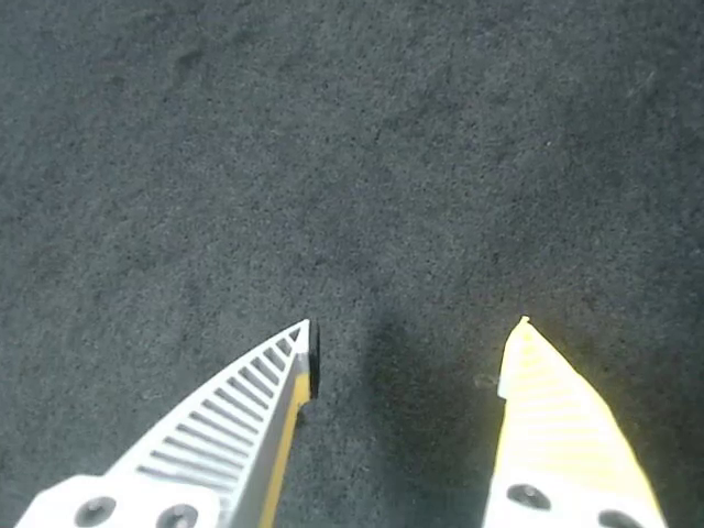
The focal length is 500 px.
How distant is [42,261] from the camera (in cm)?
16.2

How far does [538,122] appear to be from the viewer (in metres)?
0.138

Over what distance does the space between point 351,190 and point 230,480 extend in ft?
0.290

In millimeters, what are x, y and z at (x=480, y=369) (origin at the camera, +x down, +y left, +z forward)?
(30, -38, 135)

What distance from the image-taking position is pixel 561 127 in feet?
0.449

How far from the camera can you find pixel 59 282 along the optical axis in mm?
160

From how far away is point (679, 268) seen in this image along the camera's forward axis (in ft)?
0.421

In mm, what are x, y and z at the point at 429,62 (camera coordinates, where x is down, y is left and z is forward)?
(-57, -26, 145)

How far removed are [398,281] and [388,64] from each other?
0.064 metres

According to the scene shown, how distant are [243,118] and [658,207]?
11.9cm

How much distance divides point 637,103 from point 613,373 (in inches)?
2.81

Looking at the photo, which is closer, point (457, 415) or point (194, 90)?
point (457, 415)

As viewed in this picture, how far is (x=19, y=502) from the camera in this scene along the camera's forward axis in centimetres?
15.5

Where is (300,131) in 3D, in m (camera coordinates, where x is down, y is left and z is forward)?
(-0.038, 0.012, 0.151)

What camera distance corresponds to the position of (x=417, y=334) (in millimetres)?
138

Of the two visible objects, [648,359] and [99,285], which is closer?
[648,359]

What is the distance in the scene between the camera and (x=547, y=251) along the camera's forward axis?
0.134 meters

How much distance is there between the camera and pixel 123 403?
0.152 metres

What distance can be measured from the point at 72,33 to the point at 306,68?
0.083m

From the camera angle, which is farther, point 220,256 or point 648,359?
point 220,256
